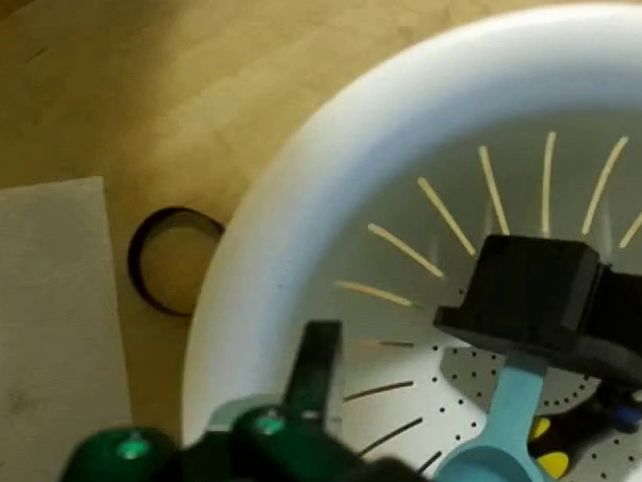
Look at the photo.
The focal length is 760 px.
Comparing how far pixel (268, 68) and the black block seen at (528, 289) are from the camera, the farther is pixel (268, 68).
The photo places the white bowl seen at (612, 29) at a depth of 22.8 cm.
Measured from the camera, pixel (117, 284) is 43.9 cm away.
